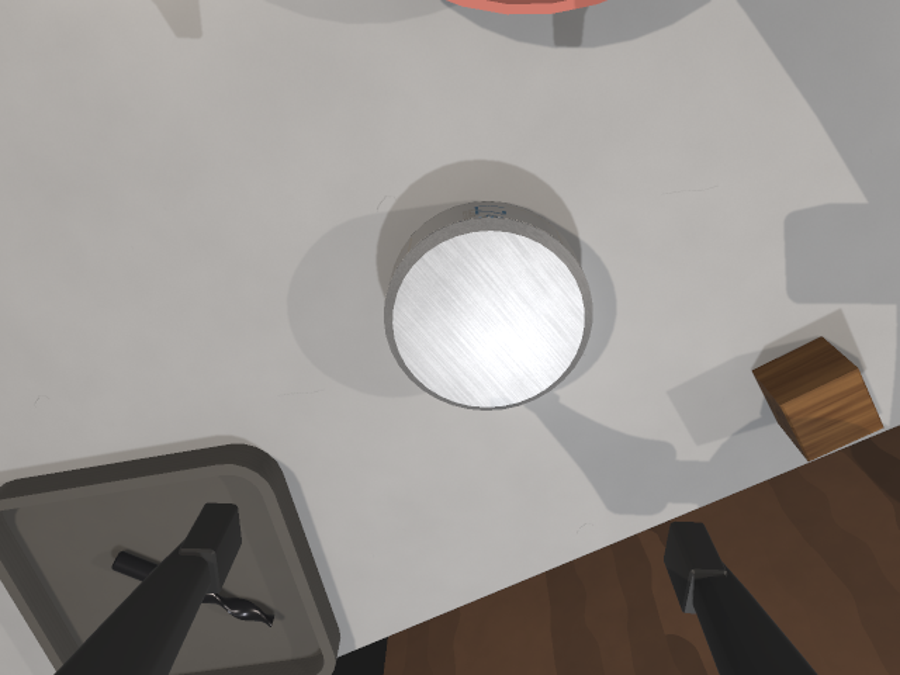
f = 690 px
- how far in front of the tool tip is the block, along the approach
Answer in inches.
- Approximately 5 inches.
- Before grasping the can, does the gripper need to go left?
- nope
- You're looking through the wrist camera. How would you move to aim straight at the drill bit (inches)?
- 5 inches left and 7 inches down should do it.
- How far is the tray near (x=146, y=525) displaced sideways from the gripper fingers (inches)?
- Best guess: 6 inches left.
